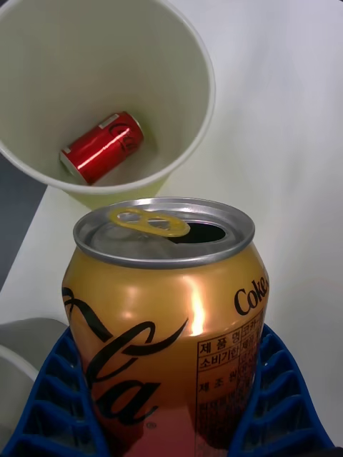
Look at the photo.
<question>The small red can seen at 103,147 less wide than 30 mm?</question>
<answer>No</answer>
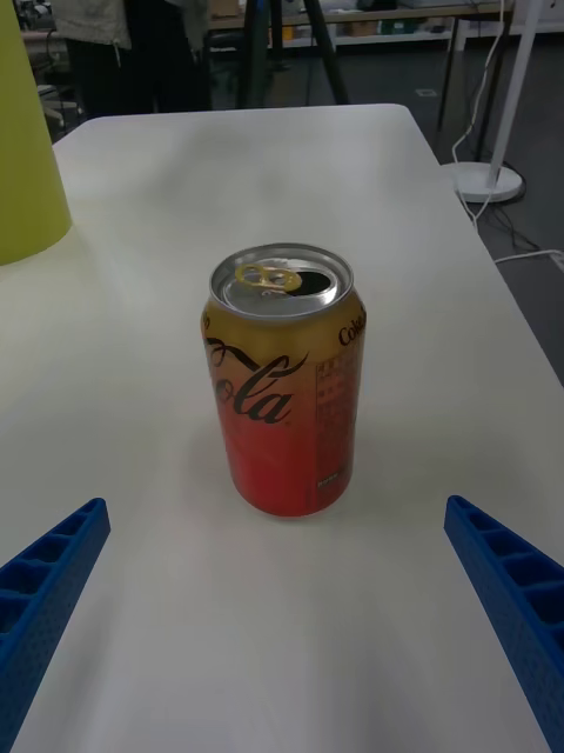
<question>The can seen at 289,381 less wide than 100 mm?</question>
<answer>Yes</answer>
